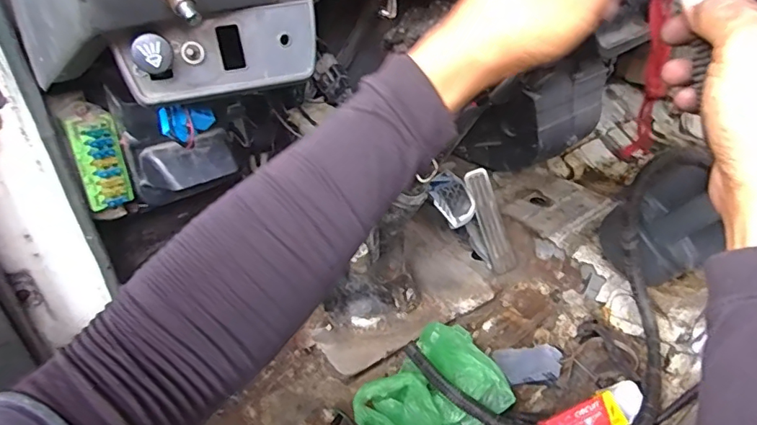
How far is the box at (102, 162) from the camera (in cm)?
46.5
